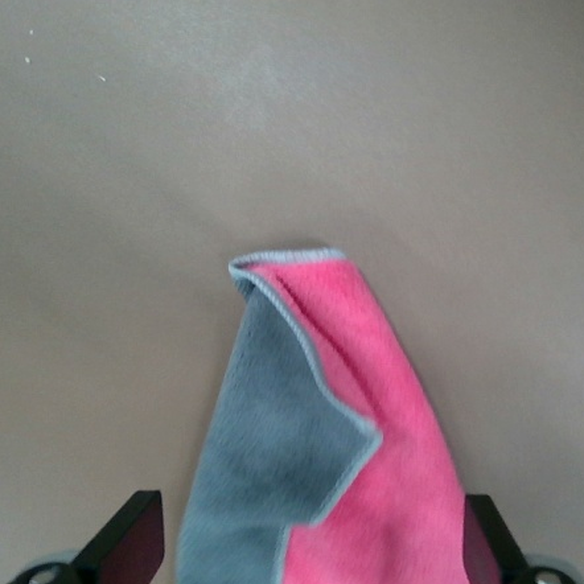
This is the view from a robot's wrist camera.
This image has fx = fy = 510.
How far are you from the towel at pixel (324, 460)? Measure from the fingertips.
Answer:
I estimate 8.6 cm.
